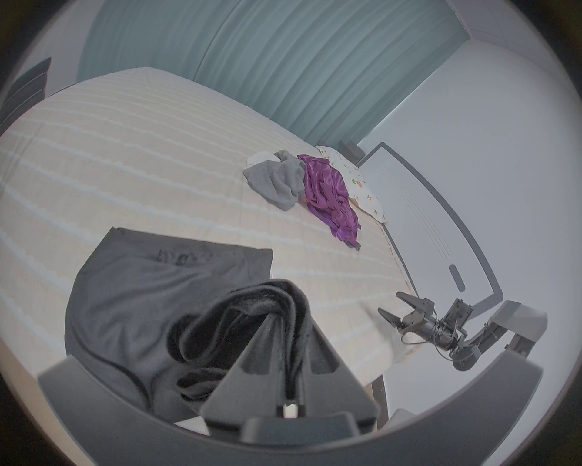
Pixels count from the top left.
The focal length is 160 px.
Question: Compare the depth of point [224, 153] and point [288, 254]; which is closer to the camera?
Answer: point [288, 254]

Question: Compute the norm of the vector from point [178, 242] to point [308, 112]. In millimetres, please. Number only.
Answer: 1568

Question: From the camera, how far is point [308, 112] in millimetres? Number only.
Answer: 1236

